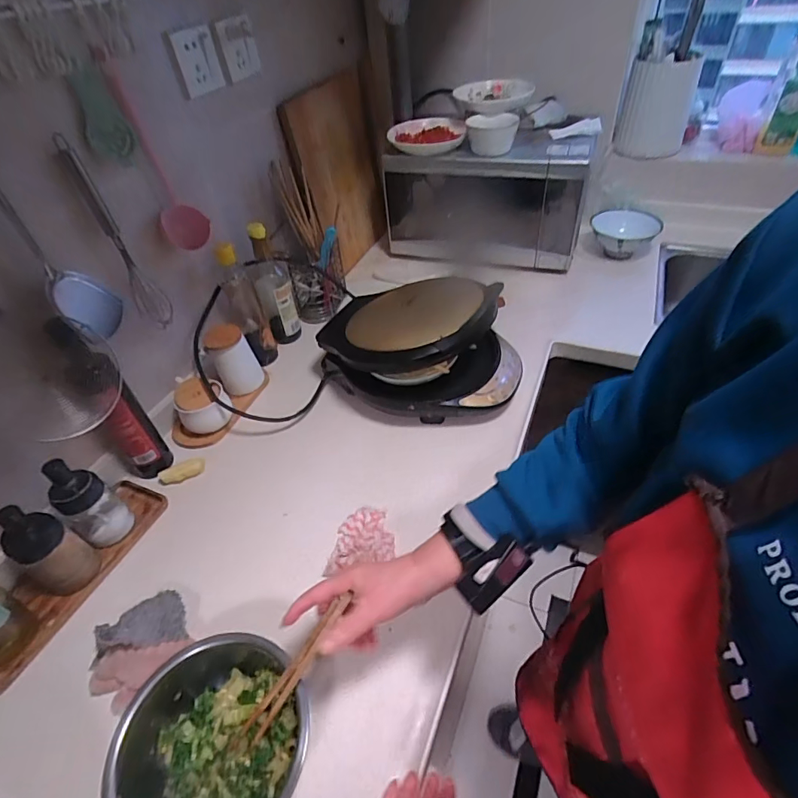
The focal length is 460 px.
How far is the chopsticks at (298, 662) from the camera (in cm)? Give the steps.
Opposite edges: (347, 592), (247, 737)
Actual size ≈ 17.1 cm
Apparent size = √((347 - 247)² + (737 - 592)²) = 176 px
Distance from the camera = focal length × actual size / apparent size = 460 × 17.1 / 176 = 44.7 cm
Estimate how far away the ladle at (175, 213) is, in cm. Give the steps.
Opposite edges: (91, 50), (205, 244)
Actual size ≈ 32.0 cm
Apparent size = √((205 - 91)² + (244 - 50)²) = 225 px
Distance from the camera = focal length × actual size / apparent size = 460 × 32.0 / 225 = 65.4 cm
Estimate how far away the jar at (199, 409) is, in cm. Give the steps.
Opposite edges: (198, 376), (198, 435)
Actual size ≈ 10.1 cm
Apparent size = 435 - 376 = 59 px
Distance from the camera = focal length × actual size / apparent size = 460 × 10.1 / 59 = 78.7 cm
